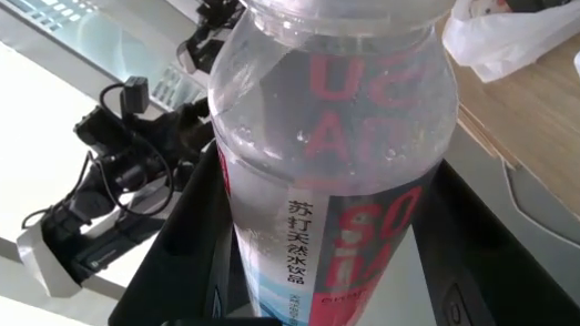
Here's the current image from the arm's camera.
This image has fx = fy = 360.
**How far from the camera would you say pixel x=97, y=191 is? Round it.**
Estimated at 52 cm.

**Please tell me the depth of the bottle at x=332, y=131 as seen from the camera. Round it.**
8 cm or so.

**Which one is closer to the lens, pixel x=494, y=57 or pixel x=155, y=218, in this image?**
Pixel x=494, y=57 is in front.

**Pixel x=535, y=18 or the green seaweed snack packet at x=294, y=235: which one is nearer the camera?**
I don't see any green seaweed snack packet in this image.

